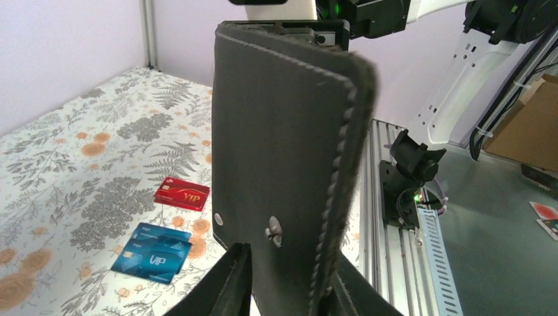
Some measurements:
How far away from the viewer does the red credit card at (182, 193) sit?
516 mm
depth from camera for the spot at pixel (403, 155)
544 mm
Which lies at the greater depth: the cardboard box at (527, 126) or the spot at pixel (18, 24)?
the cardboard box at (527, 126)
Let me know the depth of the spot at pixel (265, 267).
100 mm
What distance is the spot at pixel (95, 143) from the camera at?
573 mm
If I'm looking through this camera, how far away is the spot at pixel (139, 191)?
502 mm
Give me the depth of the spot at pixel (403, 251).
509 mm
